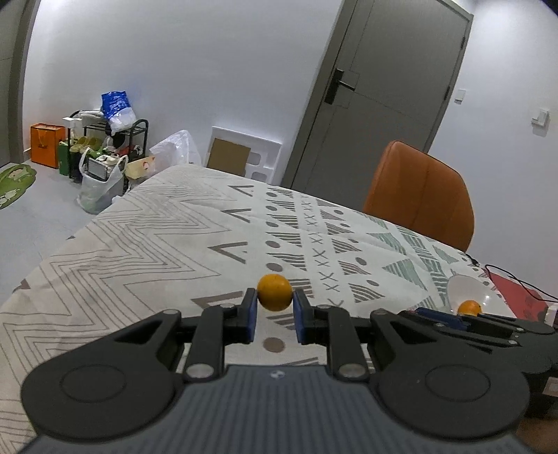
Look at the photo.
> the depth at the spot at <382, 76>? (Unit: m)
approximately 1.325 meters
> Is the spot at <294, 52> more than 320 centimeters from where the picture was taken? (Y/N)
N
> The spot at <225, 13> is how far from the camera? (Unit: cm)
approximately 115.1 centimeters
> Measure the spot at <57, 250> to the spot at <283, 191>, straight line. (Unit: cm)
approximately 37.4 centimeters
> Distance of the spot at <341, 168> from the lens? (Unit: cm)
approximately 166.0 centimeters
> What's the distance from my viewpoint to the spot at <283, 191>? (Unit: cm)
approximately 46.8 centimeters
